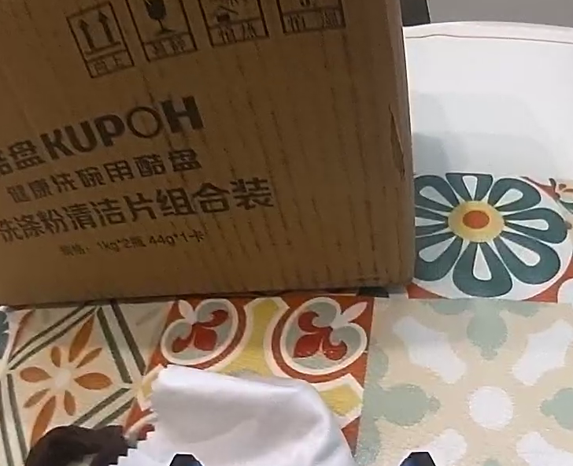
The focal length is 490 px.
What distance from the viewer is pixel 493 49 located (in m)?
0.394

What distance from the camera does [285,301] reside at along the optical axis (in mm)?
204

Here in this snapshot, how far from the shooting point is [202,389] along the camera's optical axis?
13.6 centimetres

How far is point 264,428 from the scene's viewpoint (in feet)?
0.434

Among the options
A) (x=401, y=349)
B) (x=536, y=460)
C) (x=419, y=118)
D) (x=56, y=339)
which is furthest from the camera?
(x=419, y=118)

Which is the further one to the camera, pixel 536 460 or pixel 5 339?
pixel 5 339

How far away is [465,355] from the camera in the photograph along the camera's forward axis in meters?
0.164

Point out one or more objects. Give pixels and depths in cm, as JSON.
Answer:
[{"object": "cloth", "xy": [270, 465], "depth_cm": 12.8}]

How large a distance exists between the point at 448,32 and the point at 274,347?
39.7 cm

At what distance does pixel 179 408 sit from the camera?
0.457 feet

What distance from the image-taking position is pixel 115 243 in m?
0.195

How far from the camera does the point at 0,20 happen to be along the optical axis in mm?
131

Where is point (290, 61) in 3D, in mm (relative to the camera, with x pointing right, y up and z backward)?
(1, 50, -135)

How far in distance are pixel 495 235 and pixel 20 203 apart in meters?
0.209

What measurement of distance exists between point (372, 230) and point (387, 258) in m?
0.015

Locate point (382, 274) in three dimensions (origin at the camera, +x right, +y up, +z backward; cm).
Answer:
(3.7, -1.5, -18.4)

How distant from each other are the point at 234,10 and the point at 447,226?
14.2 centimetres

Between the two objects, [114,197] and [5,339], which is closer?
[114,197]
